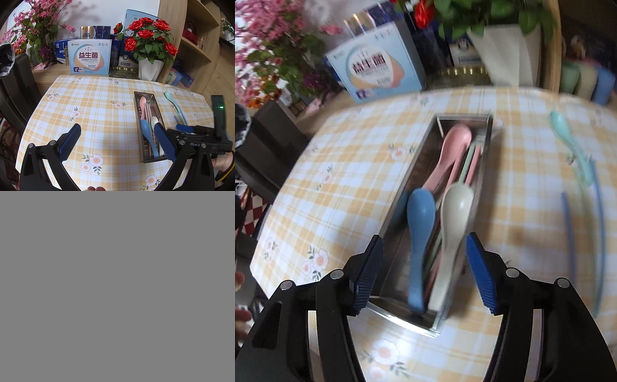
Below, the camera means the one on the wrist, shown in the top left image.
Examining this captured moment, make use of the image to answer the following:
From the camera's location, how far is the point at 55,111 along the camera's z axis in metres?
0.30

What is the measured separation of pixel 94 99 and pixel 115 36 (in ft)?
1.65

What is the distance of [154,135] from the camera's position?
27.4 cm

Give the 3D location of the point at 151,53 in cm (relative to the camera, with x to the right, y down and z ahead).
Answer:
(17.8, -22.2, 40.0)

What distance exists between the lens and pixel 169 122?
0.33 metres

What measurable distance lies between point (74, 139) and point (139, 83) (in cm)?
47.8

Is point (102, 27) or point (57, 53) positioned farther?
point (57, 53)

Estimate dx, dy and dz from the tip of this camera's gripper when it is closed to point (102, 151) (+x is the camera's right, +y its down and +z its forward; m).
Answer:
(-0.040, 0.121, 0.095)

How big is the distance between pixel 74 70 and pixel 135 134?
0.54m

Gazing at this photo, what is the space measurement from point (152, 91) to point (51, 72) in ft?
2.50

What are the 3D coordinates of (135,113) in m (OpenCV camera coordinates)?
(0.072, 0.063, 0.348)

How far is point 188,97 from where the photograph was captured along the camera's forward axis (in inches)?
19.82

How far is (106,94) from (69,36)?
0.71 metres

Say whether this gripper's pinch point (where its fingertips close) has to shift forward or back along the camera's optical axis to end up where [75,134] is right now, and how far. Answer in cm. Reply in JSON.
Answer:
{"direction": "back", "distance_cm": 4.1}

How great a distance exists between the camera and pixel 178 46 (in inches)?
14.09

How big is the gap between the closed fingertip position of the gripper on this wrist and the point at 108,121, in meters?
0.18

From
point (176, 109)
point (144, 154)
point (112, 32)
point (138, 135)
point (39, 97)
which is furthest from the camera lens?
point (112, 32)

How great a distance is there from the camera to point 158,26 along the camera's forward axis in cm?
26.4

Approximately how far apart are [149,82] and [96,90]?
32.5 cm

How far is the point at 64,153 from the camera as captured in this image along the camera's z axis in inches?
2.47

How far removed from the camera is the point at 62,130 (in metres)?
0.25

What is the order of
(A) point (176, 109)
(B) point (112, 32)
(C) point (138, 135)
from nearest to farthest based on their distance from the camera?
(C) point (138, 135)
(A) point (176, 109)
(B) point (112, 32)

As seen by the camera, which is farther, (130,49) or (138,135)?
(130,49)

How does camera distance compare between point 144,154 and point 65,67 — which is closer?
point 144,154

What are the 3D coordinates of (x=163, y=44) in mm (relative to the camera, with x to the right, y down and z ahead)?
(226, -254, 340)

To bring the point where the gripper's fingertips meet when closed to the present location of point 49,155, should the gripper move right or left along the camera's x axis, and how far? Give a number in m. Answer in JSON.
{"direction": "left", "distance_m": 0.053}

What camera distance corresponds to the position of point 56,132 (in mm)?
237
